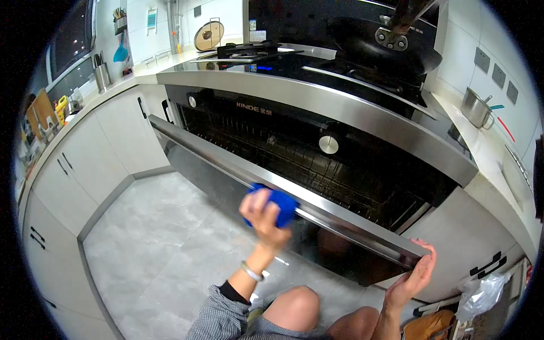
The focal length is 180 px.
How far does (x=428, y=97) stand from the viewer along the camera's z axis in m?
0.416

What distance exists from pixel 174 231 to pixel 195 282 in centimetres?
30.9

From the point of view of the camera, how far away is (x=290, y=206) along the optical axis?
30.1 centimetres

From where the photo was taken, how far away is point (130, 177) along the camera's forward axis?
1038mm

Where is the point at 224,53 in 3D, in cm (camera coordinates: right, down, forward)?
(-19.2, -42.0, 44.8)

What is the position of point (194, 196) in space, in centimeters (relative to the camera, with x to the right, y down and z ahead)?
(-55.0, 11.1, 100.8)

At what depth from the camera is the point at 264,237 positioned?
1.021ft

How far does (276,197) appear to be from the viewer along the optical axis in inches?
11.76

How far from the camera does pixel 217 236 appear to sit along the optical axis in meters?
0.891

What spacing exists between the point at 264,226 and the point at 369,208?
39.6cm

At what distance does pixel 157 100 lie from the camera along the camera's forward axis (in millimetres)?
680

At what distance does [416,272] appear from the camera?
0.188 m

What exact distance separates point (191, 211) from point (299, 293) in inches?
31.65

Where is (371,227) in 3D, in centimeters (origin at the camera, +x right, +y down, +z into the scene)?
(14.1, 7.5, 24.0)

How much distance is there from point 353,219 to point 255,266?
22.8cm

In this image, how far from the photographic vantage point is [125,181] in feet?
3.390
